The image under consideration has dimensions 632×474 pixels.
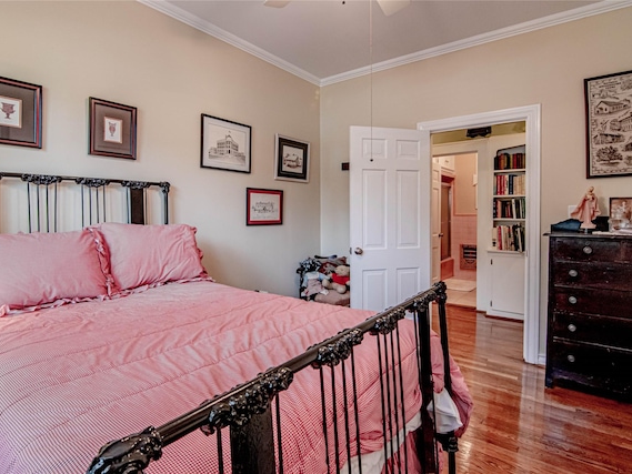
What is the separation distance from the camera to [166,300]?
1794 mm

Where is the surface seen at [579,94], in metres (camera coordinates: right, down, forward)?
(2.05, -1.11, 2.86)

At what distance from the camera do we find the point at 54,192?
6.75ft

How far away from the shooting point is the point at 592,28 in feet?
9.22

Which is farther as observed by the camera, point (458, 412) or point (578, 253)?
point (578, 253)

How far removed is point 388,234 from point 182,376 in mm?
2705

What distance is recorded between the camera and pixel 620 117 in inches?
107

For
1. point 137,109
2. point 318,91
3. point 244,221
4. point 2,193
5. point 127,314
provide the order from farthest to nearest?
point 318,91, point 244,221, point 137,109, point 2,193, point 127,314

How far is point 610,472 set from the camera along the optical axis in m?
1.73

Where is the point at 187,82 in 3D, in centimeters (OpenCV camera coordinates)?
(-104, -124, 280)

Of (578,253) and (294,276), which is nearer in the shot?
(578,253)

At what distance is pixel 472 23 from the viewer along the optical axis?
300 cm

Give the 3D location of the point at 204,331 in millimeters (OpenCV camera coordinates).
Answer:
(-432, 366, 1352)

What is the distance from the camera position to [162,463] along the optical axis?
612 mm

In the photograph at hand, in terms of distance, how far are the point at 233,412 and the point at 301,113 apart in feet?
12.5

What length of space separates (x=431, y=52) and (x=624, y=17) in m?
1.39

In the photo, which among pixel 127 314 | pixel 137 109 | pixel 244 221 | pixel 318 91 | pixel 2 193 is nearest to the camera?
pixel 127 314

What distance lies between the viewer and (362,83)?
3923 mm

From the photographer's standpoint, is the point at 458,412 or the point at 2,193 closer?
the point at 458,412

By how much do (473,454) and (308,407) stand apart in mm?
1451

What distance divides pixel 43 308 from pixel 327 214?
3073 mm

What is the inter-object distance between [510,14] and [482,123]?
83 cm

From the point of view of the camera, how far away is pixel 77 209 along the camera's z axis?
2154 millimetres
